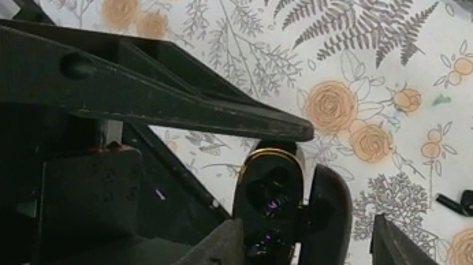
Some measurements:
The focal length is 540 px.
How far should the end effector advance along its axis to be level with the tiny black earbud located at (470,205) (cm)?
About 12.3 centimeters along the axis.
Figure out whether the tiny black earbud located at (470,205) lies left or right of the hand.
Pretty sure it's right.
